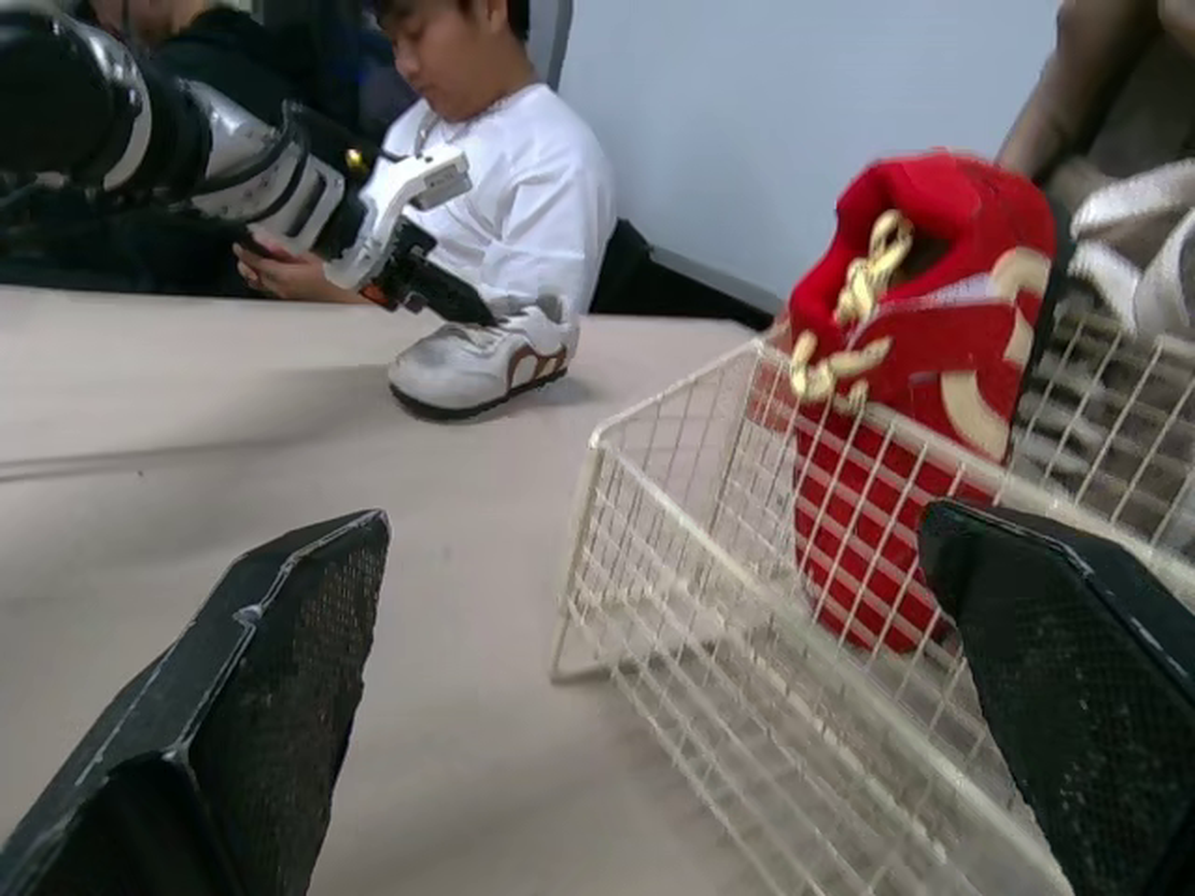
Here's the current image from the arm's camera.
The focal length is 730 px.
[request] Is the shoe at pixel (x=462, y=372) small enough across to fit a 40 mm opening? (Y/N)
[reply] N.
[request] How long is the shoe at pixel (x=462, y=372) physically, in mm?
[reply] 141
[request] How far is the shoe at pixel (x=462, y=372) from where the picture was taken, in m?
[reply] 0.474
